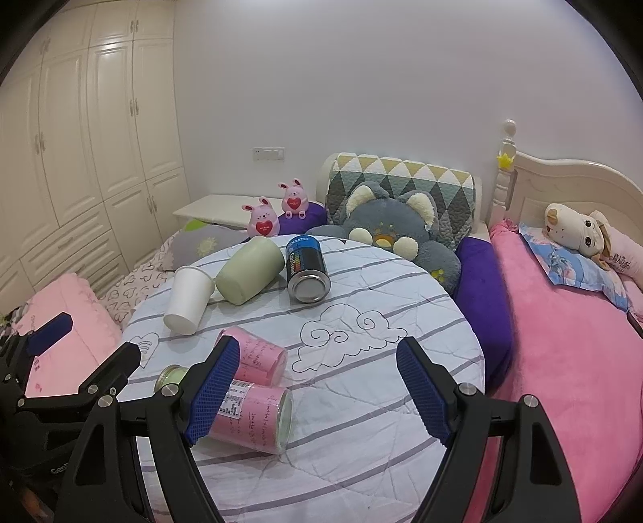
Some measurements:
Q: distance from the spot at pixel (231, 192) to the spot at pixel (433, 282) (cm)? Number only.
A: 164.2
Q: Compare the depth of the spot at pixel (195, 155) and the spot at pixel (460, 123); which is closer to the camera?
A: spot at pixel (460, 123)
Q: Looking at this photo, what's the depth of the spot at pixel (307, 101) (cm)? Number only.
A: 107.6
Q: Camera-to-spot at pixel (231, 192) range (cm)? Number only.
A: 167.9
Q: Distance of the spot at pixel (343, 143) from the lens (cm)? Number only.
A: 114.0
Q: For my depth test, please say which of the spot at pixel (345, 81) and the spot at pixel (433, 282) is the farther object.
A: spot at pixel (345, 81)
